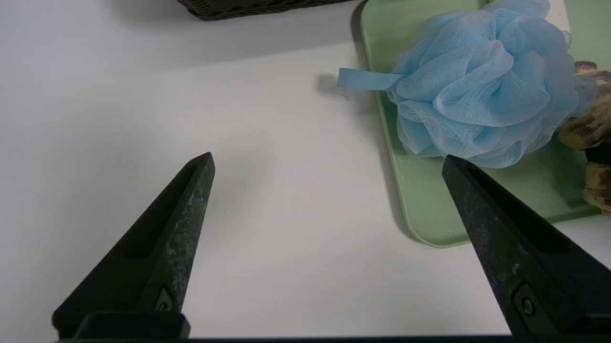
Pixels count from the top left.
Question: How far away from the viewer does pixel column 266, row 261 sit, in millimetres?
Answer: 289 millimetres.

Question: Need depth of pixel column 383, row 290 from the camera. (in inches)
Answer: 11.3 inches.

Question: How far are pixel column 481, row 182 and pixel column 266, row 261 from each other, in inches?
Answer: 8.8 inches.

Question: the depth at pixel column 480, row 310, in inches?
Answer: 11.3 inches.

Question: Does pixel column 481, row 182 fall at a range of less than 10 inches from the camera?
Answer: Yes.

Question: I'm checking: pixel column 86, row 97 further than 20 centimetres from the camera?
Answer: Yes.

